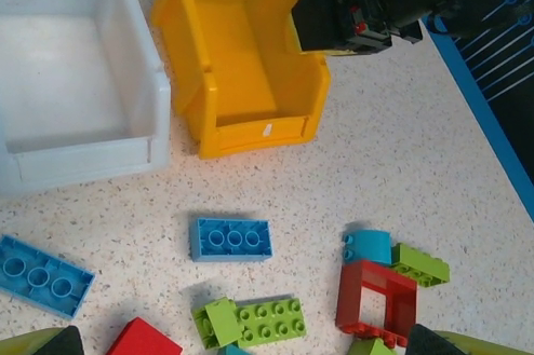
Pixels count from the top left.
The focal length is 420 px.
> Measuring x from the photo's centre, increasing to the left, is the blue lego seen at (17, 268)'s horizontal error negative or positive?
Positive.
> Packing a shelf left to right in the order shown in the photo, does the blue lego seen at (17, 268) go in before or after the red lego seen at (143, 353)?
Before.
> From which side should air be blown at the white bin seen at (70, 81) to move it toward the photo's middle, left or right?
Left.
> Placing a thin print of this photo face down on a lightbox and looking down through the paper, which side would the white bin seen at (70, 81) appear on: right or left?
Right.
> Suppose the picture were reflected as in a mirror. Where would the gripper sit relative to the red lego seen at (143, 353), left or right?
Left.
